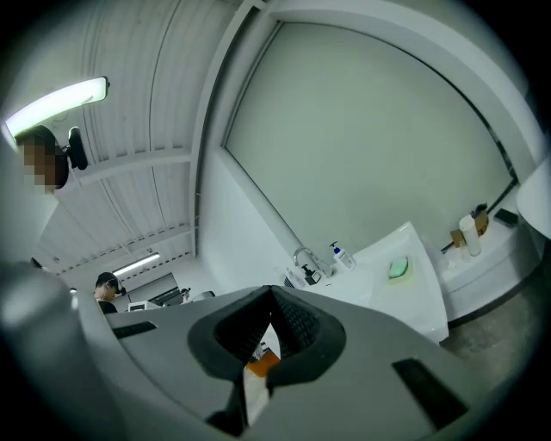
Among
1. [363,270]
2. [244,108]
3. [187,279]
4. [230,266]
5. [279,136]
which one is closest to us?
[363,270]

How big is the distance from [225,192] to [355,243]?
1.336 meters

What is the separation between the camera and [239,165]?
135.4cm

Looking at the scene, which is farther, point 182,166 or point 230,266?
point 230,266

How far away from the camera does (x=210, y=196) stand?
174.0 cm

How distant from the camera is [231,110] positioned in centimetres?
112.1

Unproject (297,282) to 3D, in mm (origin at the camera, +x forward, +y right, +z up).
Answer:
(896, 176, -441)

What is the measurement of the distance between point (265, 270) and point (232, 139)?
1496mm

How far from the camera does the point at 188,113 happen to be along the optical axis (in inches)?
42.03

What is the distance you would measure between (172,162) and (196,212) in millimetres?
1325

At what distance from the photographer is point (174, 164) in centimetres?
149.6

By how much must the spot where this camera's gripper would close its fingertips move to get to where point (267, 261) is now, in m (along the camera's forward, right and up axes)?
(1.120, -0.053, -0.329)

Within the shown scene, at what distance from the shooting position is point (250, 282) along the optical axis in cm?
165.2

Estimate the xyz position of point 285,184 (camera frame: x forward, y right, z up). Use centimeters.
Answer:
(103.4, 9.7, 30.4)

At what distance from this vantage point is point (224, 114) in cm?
112.5

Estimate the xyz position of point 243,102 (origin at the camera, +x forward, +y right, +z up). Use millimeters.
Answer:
(1032, -309, 1215)

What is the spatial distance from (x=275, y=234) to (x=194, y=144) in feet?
4.733

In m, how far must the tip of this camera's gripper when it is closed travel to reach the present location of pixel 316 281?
0.775

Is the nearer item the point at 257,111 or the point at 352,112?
the point at 352,112

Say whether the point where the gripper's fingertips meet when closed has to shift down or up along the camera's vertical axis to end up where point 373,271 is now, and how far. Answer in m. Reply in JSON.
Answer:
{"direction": "down", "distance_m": 0.147}

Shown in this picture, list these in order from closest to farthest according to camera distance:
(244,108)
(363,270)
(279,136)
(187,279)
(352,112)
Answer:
(363,270)
(352,112)
(279,136)
(244,108)
(187,279)

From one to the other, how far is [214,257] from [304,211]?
2.294 meters

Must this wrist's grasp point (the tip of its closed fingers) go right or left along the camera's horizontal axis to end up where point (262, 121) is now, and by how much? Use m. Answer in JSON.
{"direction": "left", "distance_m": 0.093}

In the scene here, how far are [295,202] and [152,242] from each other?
9.830ft

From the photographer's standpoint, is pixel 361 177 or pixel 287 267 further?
pixel 287 267

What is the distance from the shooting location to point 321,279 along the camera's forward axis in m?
0.760

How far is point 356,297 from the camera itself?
1.247ft
